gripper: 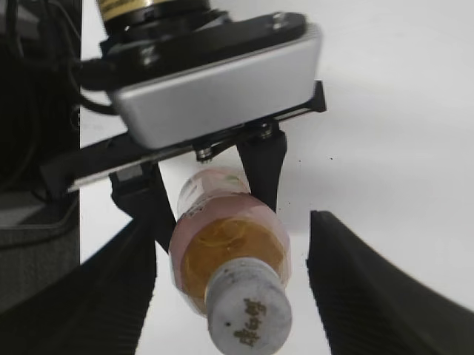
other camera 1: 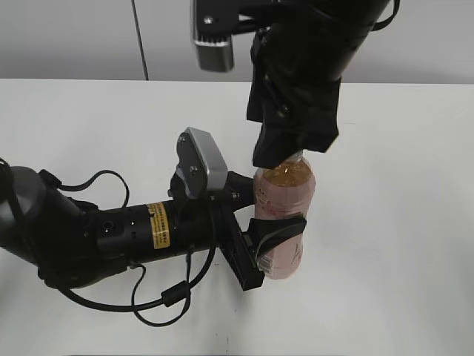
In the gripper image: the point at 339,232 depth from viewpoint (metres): 0.10
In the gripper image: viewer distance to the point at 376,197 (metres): 0.36
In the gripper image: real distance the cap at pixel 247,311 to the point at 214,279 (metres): 0.02
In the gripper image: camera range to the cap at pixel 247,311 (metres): 0.12
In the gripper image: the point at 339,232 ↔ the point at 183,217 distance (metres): 0.10
